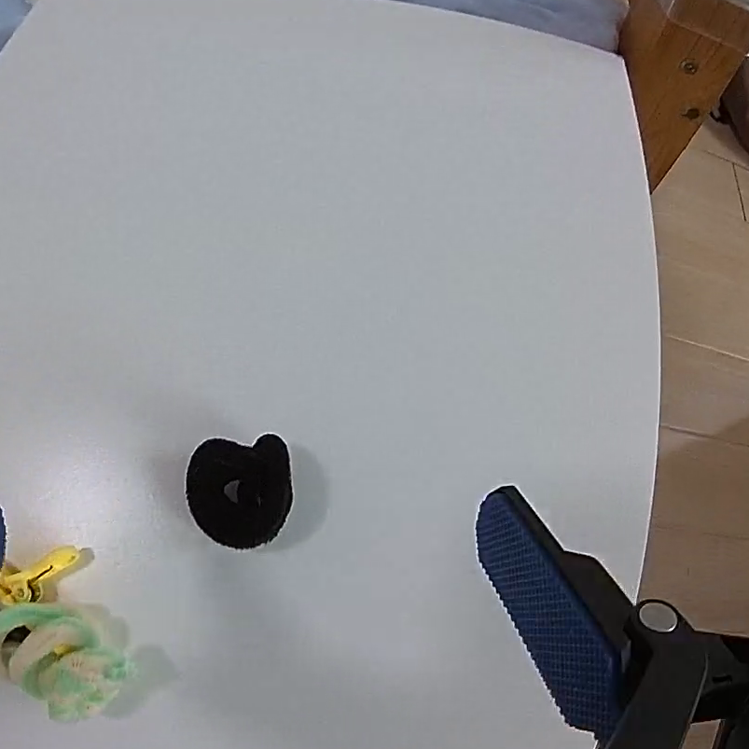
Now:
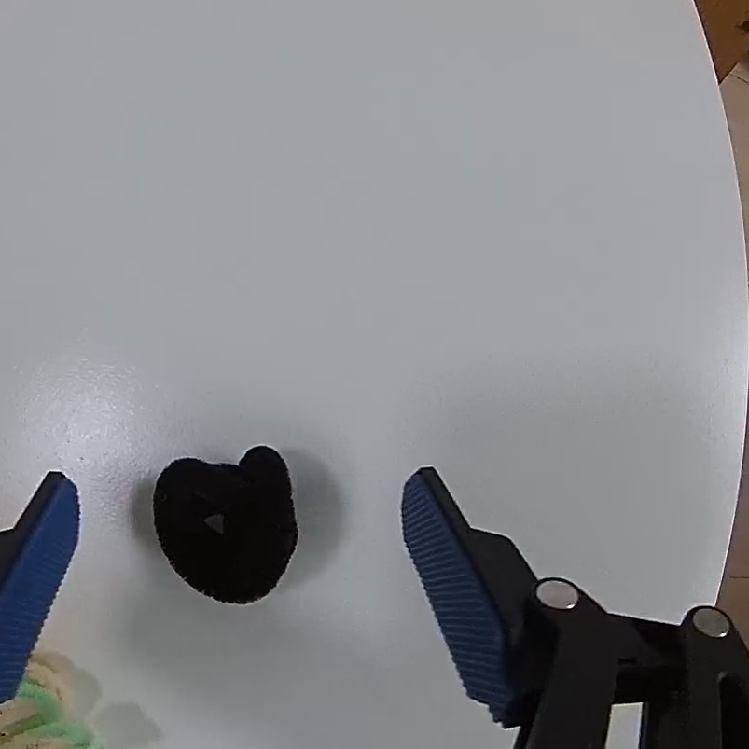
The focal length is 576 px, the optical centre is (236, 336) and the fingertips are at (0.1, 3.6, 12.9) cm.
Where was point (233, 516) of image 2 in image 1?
[246, 485]
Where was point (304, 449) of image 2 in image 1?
[300, 445]
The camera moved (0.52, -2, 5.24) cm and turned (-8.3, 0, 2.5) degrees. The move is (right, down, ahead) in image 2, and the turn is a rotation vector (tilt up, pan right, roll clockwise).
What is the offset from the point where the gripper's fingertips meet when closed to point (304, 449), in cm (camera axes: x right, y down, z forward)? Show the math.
Match in image 1: (300, 445)
Lens distortion: small
Without the rotation = (300, 445) rotated by (8.3, 0, -2.5) degrees = (302, 357)
Parallax in y = 357 − 449 = -92 px
Pixels from centre = 357 − 336 = 21 px
Depth = (focal length × move down − pixels from centre × move ahead) ÷ parallax = (576 × (-2) − 21 × 5.24) ÷ (-92) = (-1152 − 110.04) ÷ (-92) = -1262.04 ÷ (-92) = 13.7 cm
Right of the camera = (x − centre x) × depth ÷ focal length = (304 − 236) × 13.7 ÷ 576 = 1.6 cm
Down from the camera = (y − centre y) × depth ÷ focal length = (449 − 336) × 13.7 ÷ 576 = 2.7 cm
From the fingertips = (right, down, depth) − fingertips = (1.6, 2.7, 13.7) − (0.1, 3.6, 12.9) = (1.5, -0.9, 0.8) cm
Between the fingers? maybe
